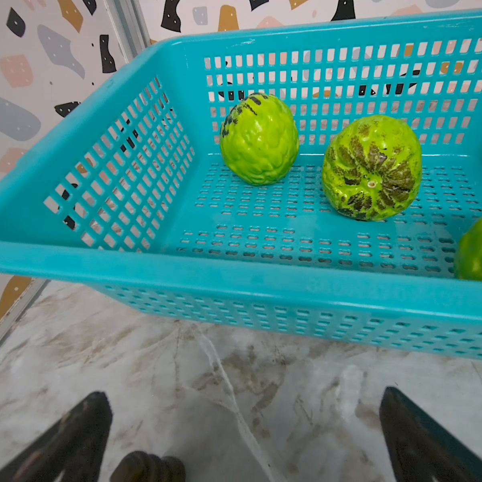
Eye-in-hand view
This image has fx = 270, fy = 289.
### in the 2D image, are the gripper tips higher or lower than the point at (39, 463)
higher

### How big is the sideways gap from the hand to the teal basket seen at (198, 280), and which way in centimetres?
1.6 centimetres to the left

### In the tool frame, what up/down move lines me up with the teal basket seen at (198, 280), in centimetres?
4.0 centimetres up

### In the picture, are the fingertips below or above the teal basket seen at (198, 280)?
below

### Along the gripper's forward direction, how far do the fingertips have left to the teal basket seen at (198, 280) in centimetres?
1.3 centimetres

